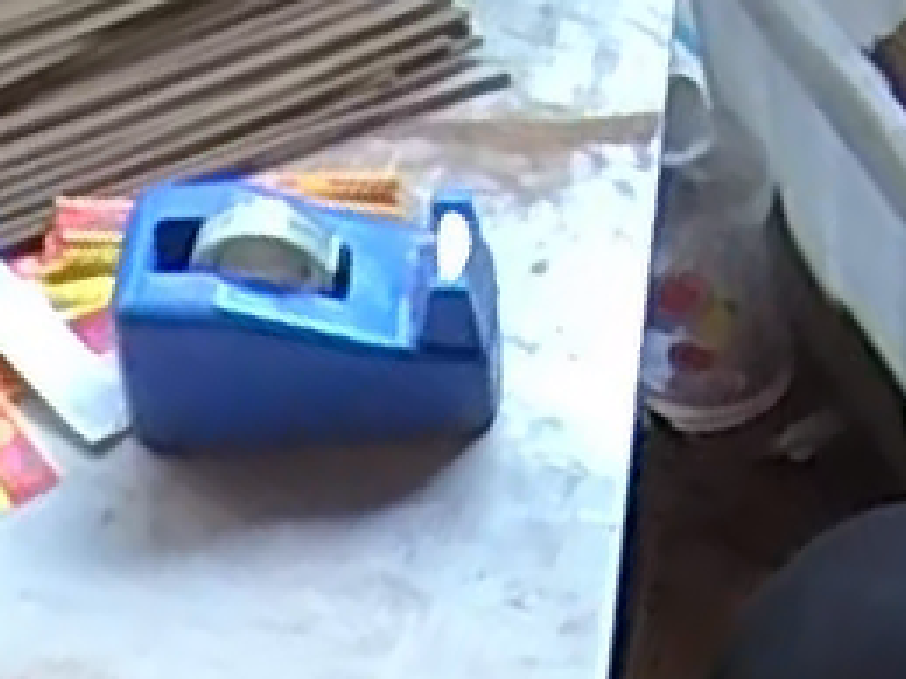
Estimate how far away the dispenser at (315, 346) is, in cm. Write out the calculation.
Edge pixels: (112, 314), (499, 317)
Real size ≈ 10.6 cm
Apparent size = sqrt((499 - 112)^2 + (317 - 314)^2) = 387 px
Focal length ≈ 2080 px
Distance from the camera = focal length * real size / apparent size = 2080 * 10.6 / 387 = 57.0 cm
